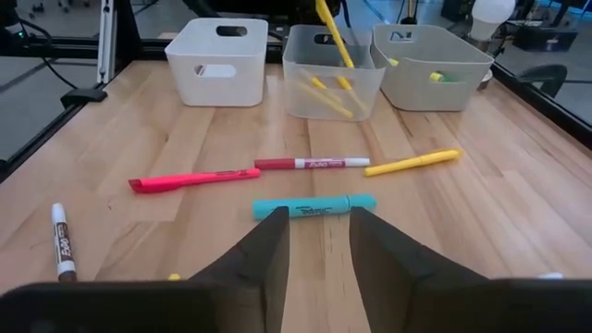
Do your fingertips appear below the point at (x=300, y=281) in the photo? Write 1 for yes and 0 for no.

0

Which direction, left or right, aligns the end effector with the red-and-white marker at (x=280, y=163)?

Left

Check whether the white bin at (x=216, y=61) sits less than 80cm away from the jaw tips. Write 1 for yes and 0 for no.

1

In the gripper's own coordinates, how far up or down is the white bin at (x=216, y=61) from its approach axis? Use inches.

1.9in up

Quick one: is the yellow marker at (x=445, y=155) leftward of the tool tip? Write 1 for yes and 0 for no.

0

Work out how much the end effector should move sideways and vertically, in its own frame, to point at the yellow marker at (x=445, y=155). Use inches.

6.9in right / 2.3in down

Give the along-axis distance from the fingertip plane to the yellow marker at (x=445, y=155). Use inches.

9.9in

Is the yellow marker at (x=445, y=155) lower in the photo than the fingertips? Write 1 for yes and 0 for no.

0

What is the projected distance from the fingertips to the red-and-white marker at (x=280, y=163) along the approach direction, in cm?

22.9cm

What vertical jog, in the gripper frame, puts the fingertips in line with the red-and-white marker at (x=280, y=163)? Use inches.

2.3in down

